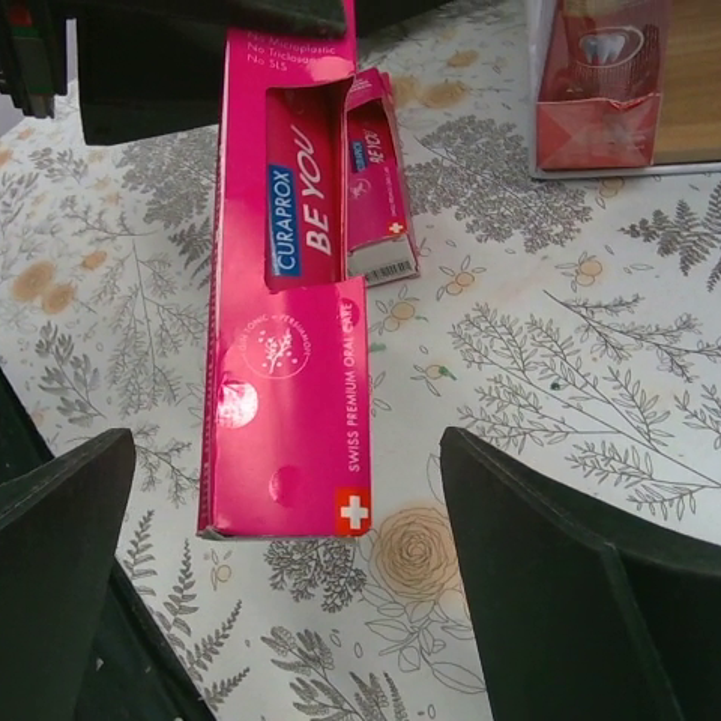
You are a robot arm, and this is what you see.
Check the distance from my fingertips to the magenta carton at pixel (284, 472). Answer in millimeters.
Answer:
24 millimetres
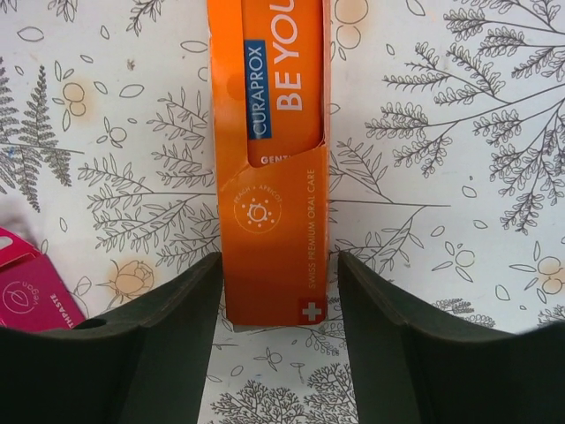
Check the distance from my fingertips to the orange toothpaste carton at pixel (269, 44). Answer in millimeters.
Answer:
84 millimetres
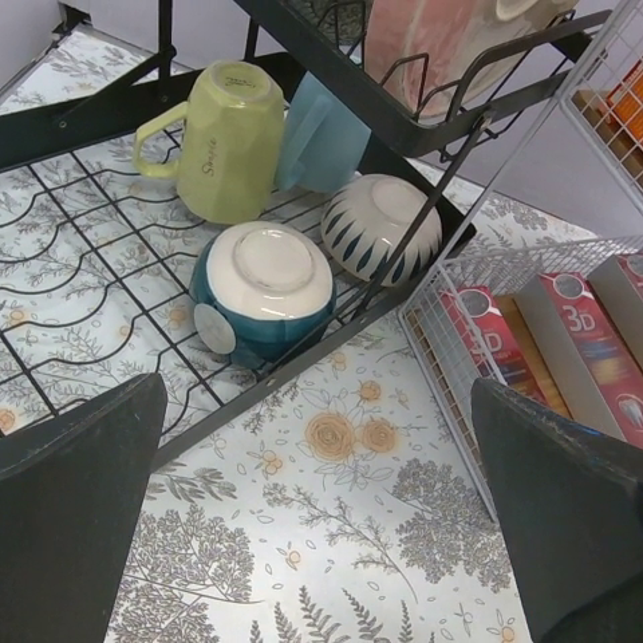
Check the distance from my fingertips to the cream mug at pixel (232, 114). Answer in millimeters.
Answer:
291 millimetres
